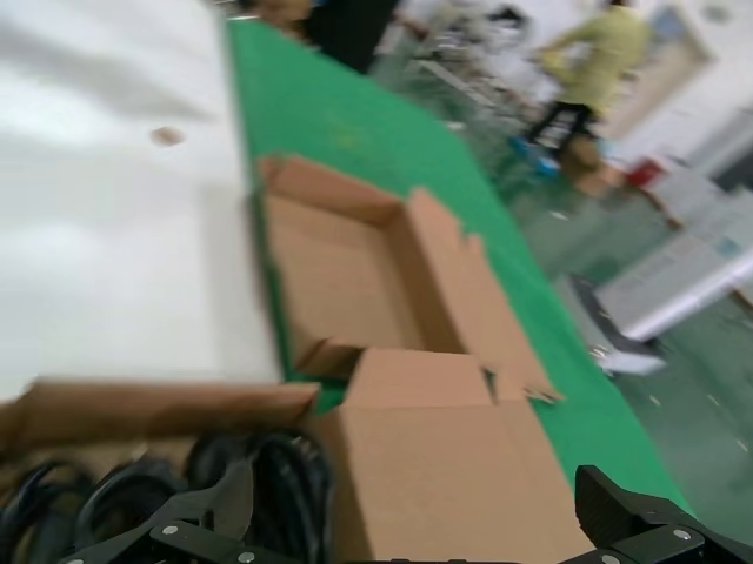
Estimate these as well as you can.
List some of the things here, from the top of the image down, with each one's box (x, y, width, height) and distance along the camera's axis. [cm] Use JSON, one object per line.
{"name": "brown cardboard box", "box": [560, 136, 62, 61], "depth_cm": 532.1}
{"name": "brown cardboard box", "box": [262, 156, 297, 245], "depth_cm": 55.1}
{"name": "white machine cabinet", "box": [557, 188, 196, 187], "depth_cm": 239.7}
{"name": "brown cardboard box", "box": [0, 349, 592, 215], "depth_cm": 36.1}

